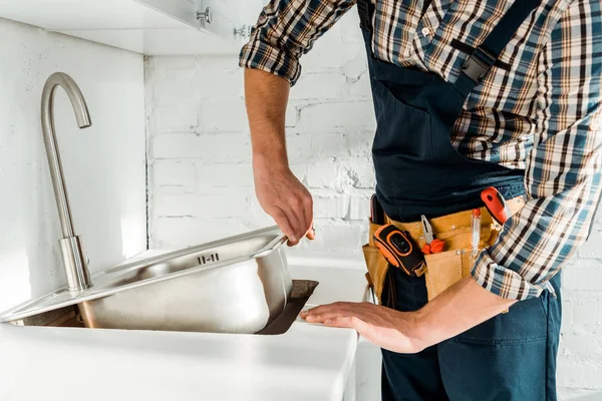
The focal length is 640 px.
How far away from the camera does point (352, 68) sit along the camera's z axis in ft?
5.74

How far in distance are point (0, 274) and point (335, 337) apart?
66cm

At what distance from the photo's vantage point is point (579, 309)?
5.75ft

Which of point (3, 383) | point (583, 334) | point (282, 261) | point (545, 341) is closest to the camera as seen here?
point (3, 383)

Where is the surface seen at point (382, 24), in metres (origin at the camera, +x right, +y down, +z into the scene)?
(0.15, -0.32, 1.15)

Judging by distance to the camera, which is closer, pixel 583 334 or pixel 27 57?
pixel 27 57

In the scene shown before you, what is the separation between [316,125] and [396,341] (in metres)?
0.90

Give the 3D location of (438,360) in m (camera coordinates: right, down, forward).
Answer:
(0.26, 0.30, 1.18)

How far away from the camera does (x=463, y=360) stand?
3.63 ft

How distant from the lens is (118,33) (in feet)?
4.60

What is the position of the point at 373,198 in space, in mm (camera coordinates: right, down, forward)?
(151, -3, 1324)

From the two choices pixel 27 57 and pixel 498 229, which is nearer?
pixel 498 229

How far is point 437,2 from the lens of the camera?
3.40 feet

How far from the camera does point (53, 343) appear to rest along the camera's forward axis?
3.49 ft

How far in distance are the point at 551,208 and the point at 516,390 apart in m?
0.36

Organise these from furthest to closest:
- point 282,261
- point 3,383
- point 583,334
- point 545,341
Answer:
point 583,334 > point 282,261 > point 545,341 > point 3,383

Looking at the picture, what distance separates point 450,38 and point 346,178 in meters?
0.83

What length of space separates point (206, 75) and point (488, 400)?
45.9 inches

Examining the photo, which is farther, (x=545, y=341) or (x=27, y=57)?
(x=27, y=57)

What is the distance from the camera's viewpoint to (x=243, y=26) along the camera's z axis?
1.58 metres

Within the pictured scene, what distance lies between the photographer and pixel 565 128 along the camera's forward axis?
862 millimetres

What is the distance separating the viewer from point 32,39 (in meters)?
1.30

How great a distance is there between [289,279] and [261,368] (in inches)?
15.7
